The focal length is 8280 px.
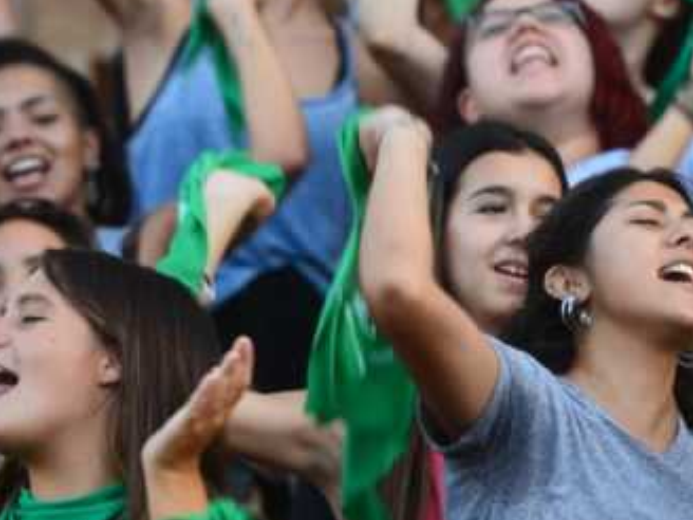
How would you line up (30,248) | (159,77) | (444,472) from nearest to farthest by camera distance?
(444,472), (30,248), (159,77)

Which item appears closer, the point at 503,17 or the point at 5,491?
the point at 5,491

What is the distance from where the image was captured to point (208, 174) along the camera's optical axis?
49.1ft

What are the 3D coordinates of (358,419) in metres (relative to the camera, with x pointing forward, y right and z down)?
(11.87, 0.02, 0.23)

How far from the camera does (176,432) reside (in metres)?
11.6

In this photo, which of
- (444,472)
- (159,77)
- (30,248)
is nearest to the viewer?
(444,472)

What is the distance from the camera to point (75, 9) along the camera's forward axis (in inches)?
792

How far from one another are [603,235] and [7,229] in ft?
7.62

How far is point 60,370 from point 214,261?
1.85 m

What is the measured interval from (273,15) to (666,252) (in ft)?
16.6

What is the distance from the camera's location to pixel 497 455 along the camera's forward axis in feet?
39.5

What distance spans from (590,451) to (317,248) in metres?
4.39

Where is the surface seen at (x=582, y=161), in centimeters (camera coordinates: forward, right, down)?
(1579, 45, -19)

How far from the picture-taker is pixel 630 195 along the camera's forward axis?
13.0m

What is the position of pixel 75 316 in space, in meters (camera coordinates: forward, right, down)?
(12.90, -0.42, 0.09)

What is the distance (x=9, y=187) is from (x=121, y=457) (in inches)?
152

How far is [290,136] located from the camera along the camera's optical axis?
16.5m

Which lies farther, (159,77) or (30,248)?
(159,77)

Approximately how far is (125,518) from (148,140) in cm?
493

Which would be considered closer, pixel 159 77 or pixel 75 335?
pixel 75 335

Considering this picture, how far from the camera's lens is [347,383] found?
11936 millimetres

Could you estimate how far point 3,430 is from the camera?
12636mm

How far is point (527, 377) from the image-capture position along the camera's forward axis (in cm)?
1204
